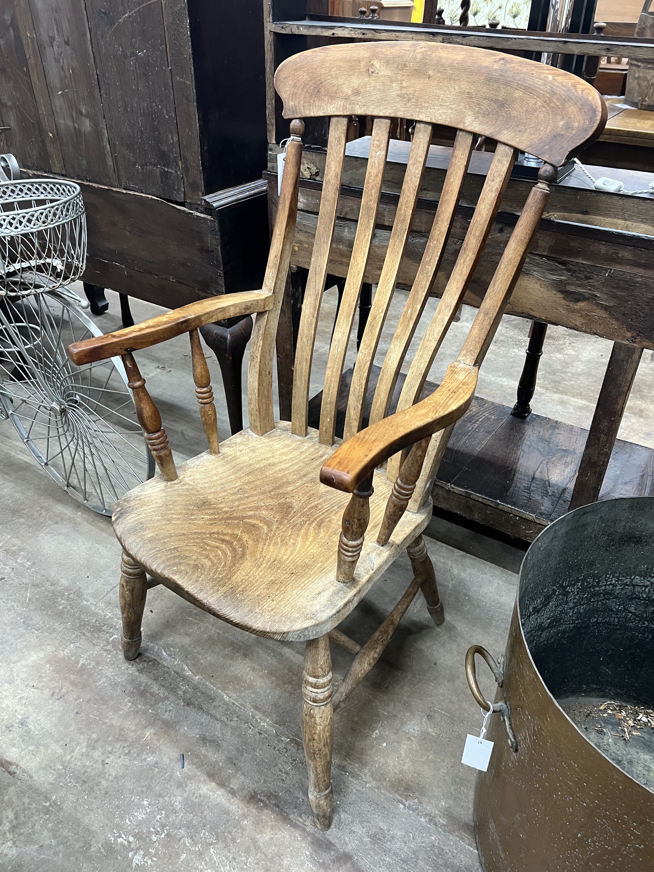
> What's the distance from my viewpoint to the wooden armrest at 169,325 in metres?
1.28 m.
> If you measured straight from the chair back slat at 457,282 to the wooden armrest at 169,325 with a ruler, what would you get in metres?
0.43 m.
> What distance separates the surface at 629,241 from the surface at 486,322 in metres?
0.26 m.
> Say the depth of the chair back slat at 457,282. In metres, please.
1.24 m.
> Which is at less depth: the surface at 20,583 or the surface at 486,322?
The surface at 486,322.
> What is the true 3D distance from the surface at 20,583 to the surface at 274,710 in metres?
0.59 m.
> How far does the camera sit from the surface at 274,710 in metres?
1.45 m.
